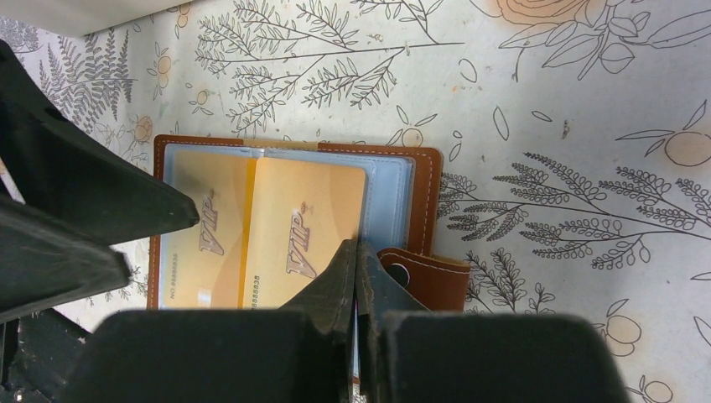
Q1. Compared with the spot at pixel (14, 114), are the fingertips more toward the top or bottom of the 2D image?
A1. bottom

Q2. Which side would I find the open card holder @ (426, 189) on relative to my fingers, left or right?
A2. right

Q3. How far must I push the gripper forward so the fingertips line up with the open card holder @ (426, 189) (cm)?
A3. 1.5 cm

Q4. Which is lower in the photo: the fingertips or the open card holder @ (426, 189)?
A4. the fingertips

